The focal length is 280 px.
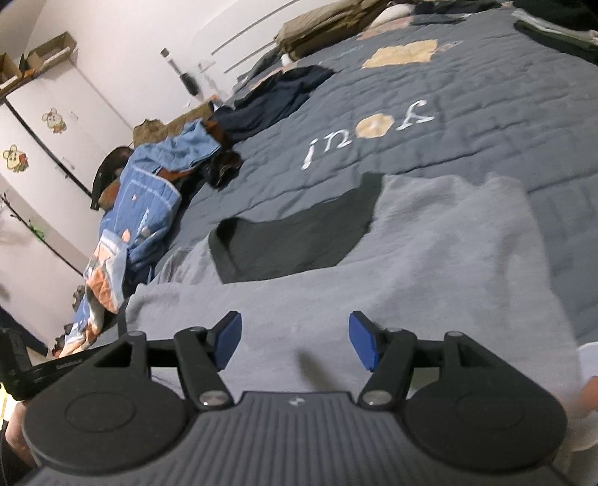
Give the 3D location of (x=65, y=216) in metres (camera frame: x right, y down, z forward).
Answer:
(-1.657, -0.249, 1.484)

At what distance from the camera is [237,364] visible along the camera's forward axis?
0.211 m

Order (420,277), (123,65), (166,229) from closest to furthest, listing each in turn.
(420,277) → (166,229) → (123,65)

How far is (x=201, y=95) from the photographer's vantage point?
5.719ft

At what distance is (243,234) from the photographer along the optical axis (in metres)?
0.348

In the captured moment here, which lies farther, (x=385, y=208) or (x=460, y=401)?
(x=385, y=208)

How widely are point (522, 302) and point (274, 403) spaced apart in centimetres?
15.3

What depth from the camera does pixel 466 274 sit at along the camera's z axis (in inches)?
6.19

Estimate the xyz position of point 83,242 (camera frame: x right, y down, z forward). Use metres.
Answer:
(-1.549, -0.062, 1.604)

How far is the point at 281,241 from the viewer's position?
30.2 cm

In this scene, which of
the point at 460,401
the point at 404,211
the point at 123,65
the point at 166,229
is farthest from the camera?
the point at 123,65

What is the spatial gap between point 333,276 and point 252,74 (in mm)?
1520

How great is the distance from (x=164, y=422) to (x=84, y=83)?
284.5cm

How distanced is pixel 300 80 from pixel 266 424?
83.2 centimetres

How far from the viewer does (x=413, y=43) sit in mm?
556

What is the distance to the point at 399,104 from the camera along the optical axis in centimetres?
36.5

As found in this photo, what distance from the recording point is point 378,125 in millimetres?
354

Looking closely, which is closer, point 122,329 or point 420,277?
point 420,277

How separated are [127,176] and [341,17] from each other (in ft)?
3.616

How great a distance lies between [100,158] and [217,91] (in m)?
1.089

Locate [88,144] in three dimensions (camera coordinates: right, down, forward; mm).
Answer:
(-1657, -858, 1653)

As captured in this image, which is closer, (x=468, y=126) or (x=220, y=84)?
(x=468, y=126)

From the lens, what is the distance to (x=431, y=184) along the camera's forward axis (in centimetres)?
22.2
